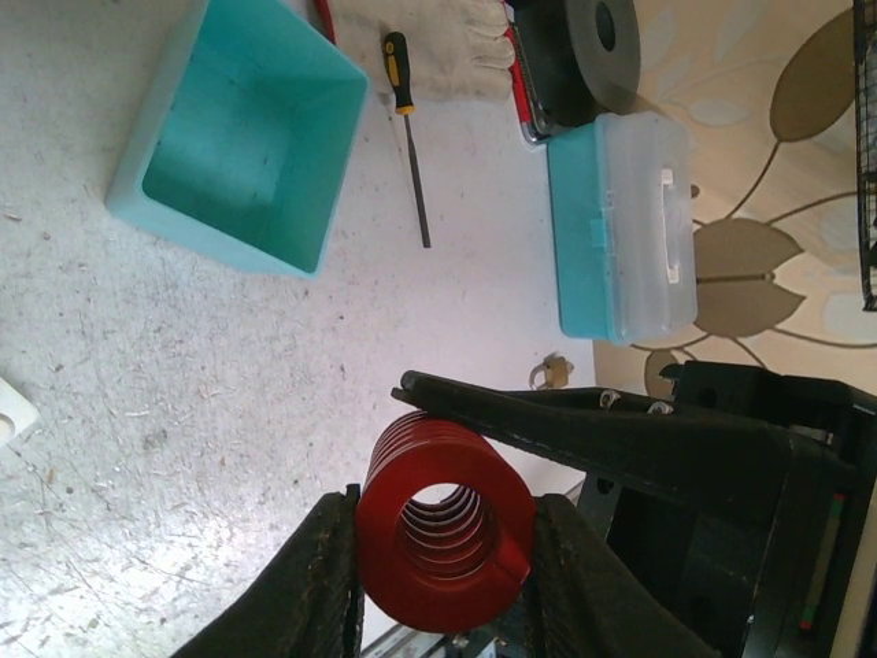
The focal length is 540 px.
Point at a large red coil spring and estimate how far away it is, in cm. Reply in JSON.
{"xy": [443, 565], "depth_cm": 9.6}
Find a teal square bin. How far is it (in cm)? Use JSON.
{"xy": [233, 165], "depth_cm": 35.3}
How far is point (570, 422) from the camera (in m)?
0.109
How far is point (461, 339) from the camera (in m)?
0.532
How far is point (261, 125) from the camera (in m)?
0.367
